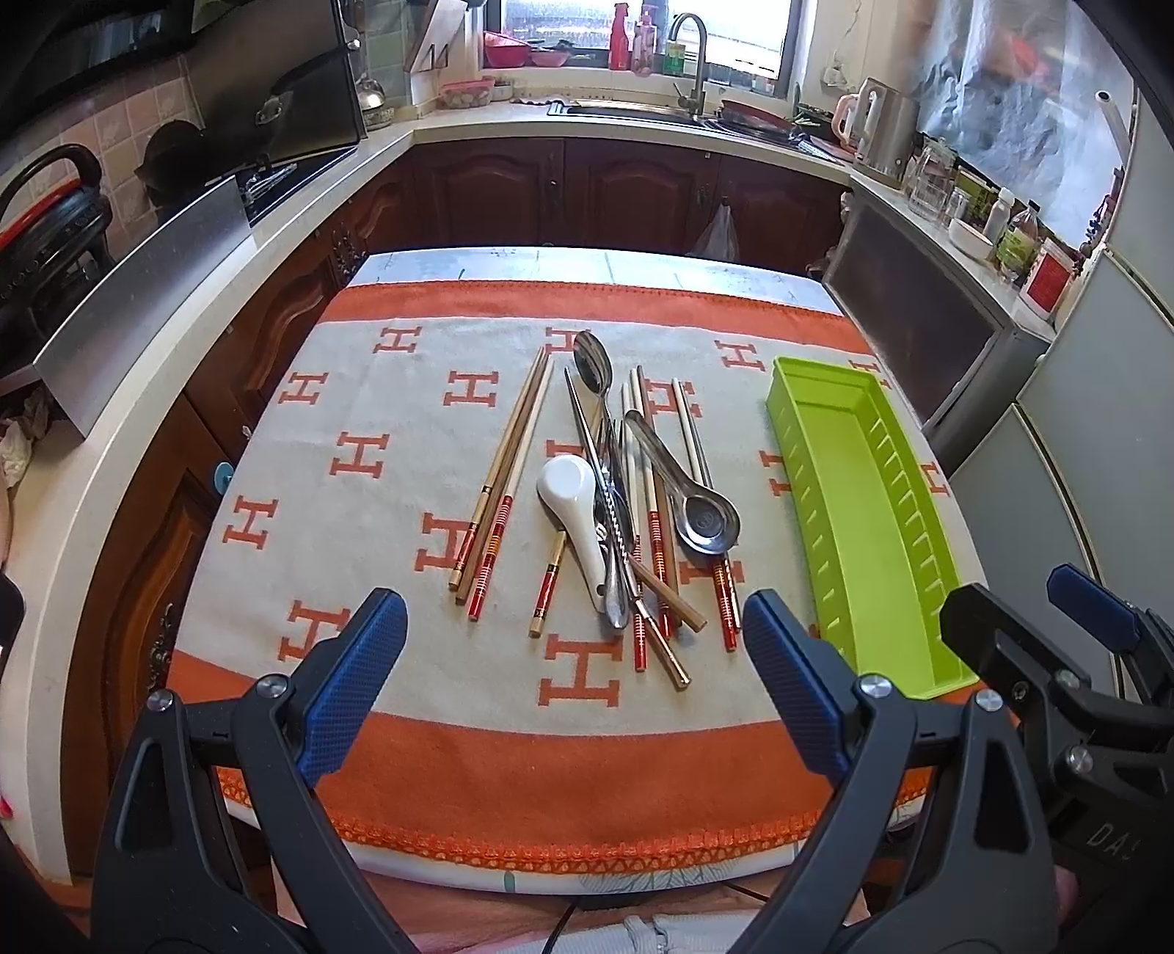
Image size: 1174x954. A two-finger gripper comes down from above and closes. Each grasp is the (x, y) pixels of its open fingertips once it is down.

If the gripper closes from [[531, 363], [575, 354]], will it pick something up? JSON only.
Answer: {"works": false, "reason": "finger_hits_object"}

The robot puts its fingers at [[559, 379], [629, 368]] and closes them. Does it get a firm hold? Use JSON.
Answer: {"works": true}

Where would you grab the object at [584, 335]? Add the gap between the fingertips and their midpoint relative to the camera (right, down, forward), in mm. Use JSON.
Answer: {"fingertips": [[566, 376], [618, 363]], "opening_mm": 51, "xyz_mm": [15, -81, 394]}

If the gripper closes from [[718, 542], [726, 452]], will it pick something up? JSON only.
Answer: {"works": false, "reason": "finger_hits_object"}

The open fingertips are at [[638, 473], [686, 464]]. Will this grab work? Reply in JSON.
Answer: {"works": true}

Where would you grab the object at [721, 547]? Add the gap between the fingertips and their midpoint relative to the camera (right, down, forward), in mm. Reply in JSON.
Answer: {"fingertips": [[639, 488], [691, 459]], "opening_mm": 52, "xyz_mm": [68, 9, 332]}

